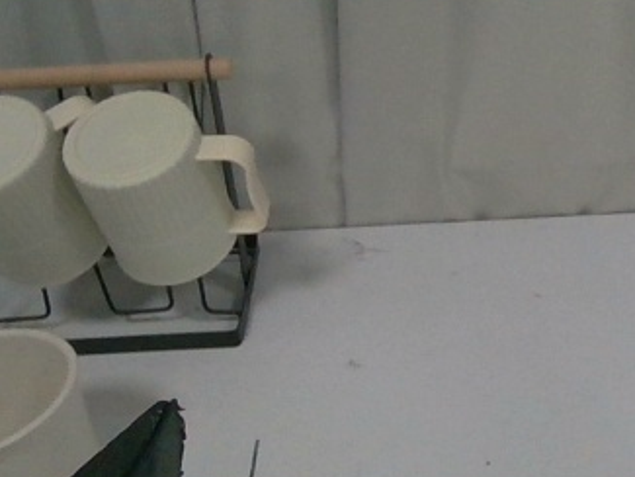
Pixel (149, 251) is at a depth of 47.5 centimeters.
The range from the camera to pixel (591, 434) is 43.2 centimeters.
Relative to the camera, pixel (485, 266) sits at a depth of 58.8 centimeters.
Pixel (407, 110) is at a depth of 57.3 centimeters.
